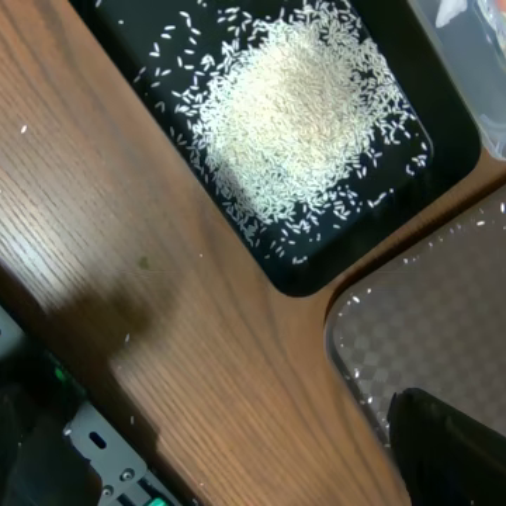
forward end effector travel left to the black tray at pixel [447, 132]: 28cm
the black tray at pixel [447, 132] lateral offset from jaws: 19cm right
